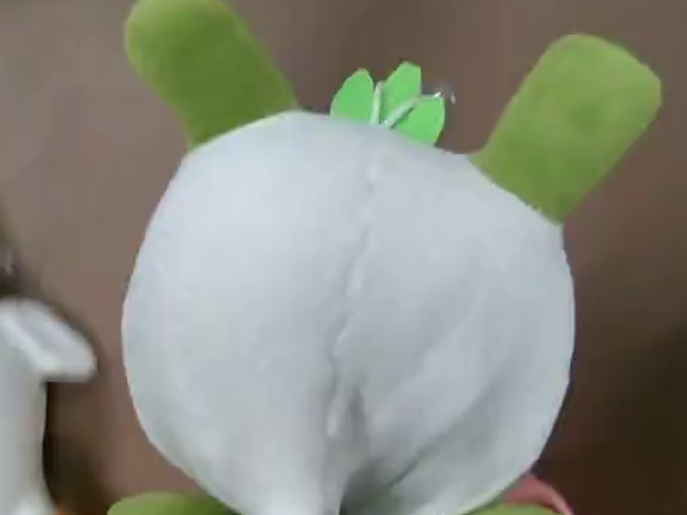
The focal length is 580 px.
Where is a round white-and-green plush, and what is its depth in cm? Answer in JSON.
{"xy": [347, 307], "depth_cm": 12.3}
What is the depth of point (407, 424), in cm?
13.2
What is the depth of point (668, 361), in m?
0.375
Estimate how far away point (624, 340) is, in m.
0.376
